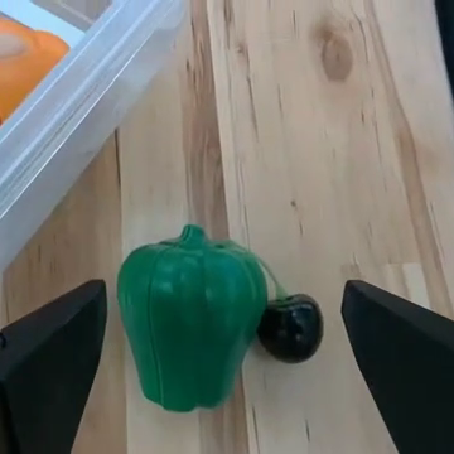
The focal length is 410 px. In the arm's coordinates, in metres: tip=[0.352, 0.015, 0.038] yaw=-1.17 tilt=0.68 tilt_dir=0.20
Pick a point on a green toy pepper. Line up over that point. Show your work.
Green toy pepper: at (192, 284)
Spot straight below the gripper: (225, 307)
Gap right in the picture ≈ -0.010 m
Gap up in the picture ≈ 0.007 m
Picture right, in the arm's axes = (cos(yaw), sin(yaw)) = (cos(-1.17), sin(-1.17)) = (0.390, -0.921)
Picture up, in the arm's axes = (-sin(yaw), cos(yaw)) = (0.921, 0.390)
Move = gap right × picture right + gap up × picture up = -0.010 × (0.390, -0.921) + 0.007 × (0.921, 0.390) = (0.003, 0.012) m
Goal = tip + move = (0.352, 0.015) + (0.003, 0.012) = (0.355, 0.027) m
Distance to move = √(0.003² + 0.012²) = 0.012 m
Already lined up (within 0.02 m)? 0.012 < 0.02, so yes
